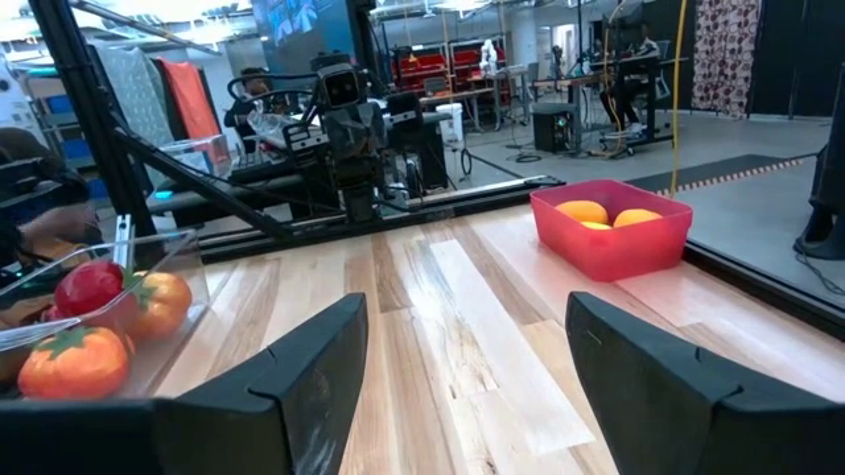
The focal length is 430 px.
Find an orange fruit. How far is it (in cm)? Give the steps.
Pixel: (594, 211)
Edge pixels: (556, 207), (606, 213)
Size in the image = √((606 - 556)² + (213 - 207)²) = 50 px
Actual size ≈ 6.6 cm
Depth = focal length × actual size / size in the image = 430 × 6.6 / 50 = 56.8 cm
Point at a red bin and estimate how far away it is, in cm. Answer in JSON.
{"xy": [635, 250], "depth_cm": 46.8}
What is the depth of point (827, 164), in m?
2.10
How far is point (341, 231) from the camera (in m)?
0.76
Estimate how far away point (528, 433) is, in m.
0.30
